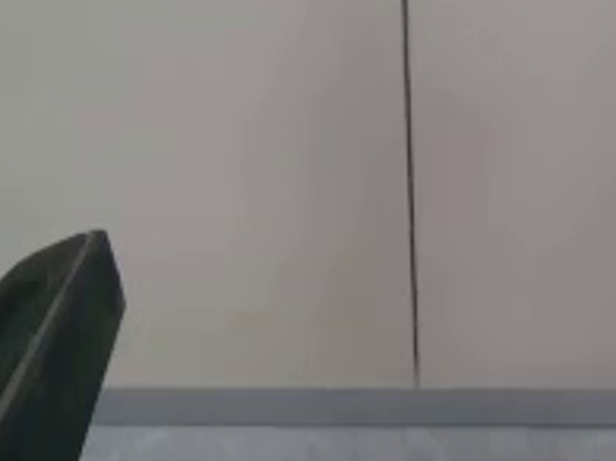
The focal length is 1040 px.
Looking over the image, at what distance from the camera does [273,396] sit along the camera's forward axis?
960mm

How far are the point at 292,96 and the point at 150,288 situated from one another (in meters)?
0.211

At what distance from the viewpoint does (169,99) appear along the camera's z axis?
68.1 centimetres

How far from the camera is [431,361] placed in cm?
82.9

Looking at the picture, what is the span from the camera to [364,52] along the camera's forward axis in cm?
64.4

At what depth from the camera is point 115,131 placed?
2.303ft

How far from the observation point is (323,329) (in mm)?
813

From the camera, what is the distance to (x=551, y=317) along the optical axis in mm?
784

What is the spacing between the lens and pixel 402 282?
77.1 cm

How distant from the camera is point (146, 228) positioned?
75.7 cm

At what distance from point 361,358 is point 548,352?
0.151 m

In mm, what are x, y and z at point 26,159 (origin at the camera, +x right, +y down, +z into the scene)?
(-188, -47, 723)

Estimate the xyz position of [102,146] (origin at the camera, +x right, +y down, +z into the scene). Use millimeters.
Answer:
(-136, -55, 711)

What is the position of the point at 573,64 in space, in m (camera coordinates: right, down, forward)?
(0.165, -0.103, 0.633)
